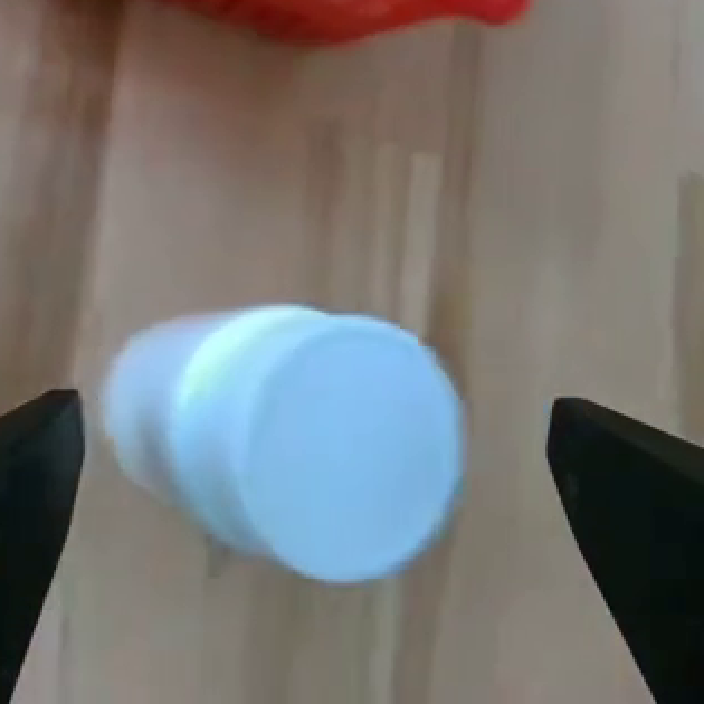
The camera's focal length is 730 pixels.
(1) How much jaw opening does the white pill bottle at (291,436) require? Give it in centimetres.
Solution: About 3.5 centimetres
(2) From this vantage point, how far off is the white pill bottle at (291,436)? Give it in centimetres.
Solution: About 9.5 centimetres
